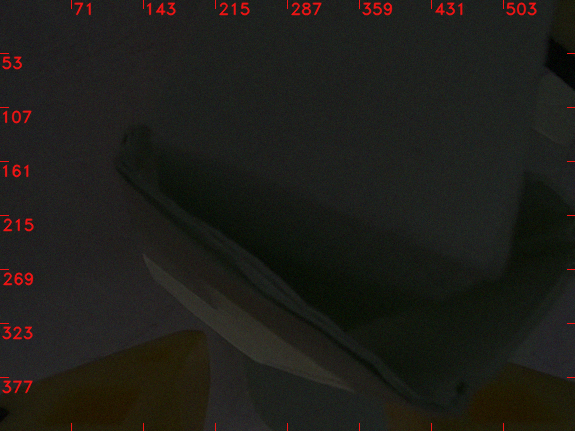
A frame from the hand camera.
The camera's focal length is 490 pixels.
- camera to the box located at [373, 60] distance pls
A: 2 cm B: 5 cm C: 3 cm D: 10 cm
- B
